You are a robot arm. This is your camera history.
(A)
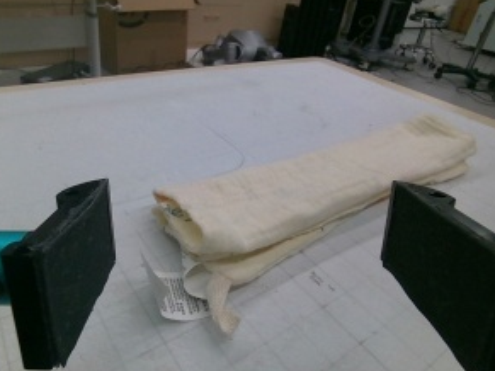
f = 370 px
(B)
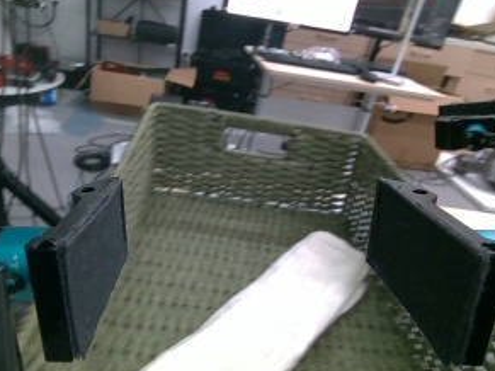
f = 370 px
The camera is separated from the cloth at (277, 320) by 30.1 cm.
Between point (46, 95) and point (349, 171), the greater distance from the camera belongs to point (46, 95).
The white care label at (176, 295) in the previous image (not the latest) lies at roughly 18.3 cm from the camera.
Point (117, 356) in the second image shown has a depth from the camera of 26.0 cm.
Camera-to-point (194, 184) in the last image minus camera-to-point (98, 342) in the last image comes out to 20.6 cm.
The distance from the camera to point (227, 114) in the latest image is 43.2 cm.
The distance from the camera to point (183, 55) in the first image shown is 256.6 cm.
